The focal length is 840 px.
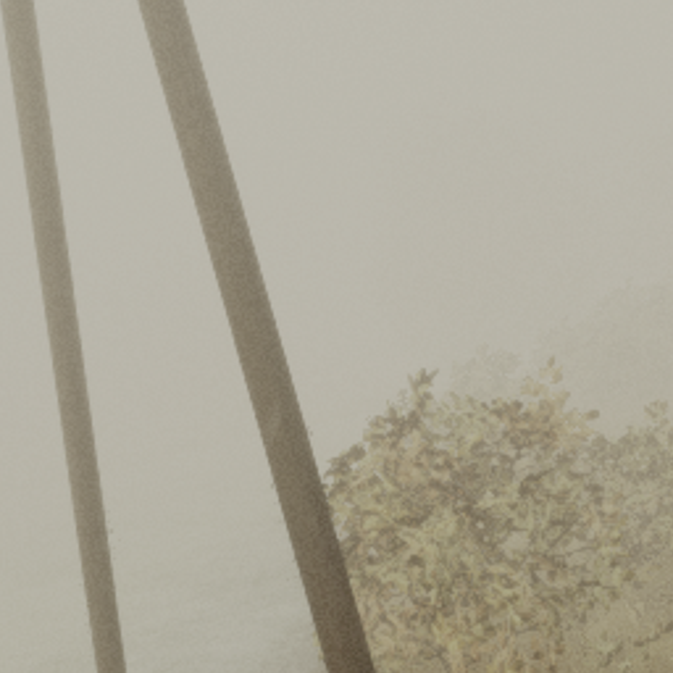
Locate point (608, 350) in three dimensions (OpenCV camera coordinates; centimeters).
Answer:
(761, 75, 2657)

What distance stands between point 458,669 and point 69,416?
3.95m

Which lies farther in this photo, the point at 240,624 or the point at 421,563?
the point at 240,624

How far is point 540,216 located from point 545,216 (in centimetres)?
190

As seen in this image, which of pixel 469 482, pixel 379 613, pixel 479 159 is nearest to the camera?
pixel 469 482

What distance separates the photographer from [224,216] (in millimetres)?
5009

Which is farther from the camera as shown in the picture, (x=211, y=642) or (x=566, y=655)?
(x=211, y=642)

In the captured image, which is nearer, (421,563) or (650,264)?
(421,563)

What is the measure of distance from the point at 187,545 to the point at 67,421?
55.2 ft

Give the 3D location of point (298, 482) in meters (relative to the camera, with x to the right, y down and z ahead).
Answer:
(-0.24, 0.87, 4.88)

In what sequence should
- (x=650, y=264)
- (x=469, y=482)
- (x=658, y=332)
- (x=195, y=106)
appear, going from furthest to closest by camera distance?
1. (x=650, y=264)
2. (x=658, y=332)
3. (x=469, y=482)
4. (x=195, y=106)

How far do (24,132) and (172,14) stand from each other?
6.10ft

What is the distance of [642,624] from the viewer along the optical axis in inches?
363

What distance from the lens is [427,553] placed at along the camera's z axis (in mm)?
6712

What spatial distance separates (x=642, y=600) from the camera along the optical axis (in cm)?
964

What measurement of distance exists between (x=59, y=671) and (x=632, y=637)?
9136 millimetres

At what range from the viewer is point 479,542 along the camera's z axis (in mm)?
7595

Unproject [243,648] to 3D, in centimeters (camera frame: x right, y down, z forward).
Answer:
(-137, 463, 1183)

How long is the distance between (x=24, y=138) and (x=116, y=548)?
21753 mm
